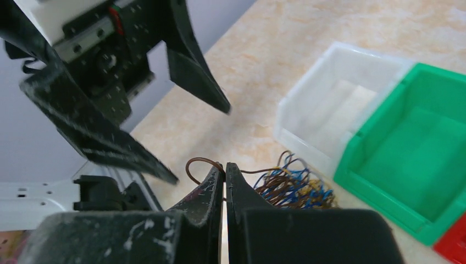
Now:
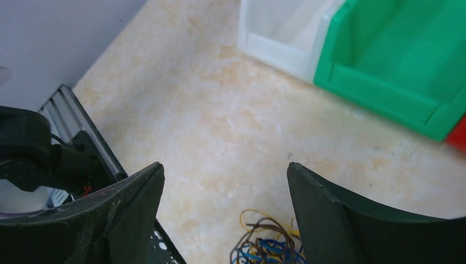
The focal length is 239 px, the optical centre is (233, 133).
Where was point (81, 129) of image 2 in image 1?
[132, 180]
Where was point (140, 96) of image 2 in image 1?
[185, 158]
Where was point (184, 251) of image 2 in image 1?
out of view
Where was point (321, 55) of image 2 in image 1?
[339, 163]
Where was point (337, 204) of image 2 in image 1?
on the gripper
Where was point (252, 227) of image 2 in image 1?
out of view
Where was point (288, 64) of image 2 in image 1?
[313, 161]
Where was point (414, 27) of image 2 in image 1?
[413, 140]
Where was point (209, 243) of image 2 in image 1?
out of view
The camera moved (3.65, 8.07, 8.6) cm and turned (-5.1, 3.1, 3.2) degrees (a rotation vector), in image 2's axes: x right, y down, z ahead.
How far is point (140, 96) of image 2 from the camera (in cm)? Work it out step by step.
Match in image 1: (185, 158)
Lens distortion: small
With the camera's turn undone = (185, 158) rotated by (5.1, -3.1, -3.2) degrees = (173, 140)
Disparity in y = 140 - 96 = 44 px
Pixels from centre = 140 - 133 = 7 px
Depth = (focal length * move down - pixels from centre * move ahead) / disparity = (239 * 8.07 - 7 * 8.6) / 44 = (1928.73 - 60.2) / 44 = 1868.53 / 44 = 42.5 cm
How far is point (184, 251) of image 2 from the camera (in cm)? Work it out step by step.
Match in image 1: out of view, so can't triangulate
Depth by eye ≈ 27.0 cm
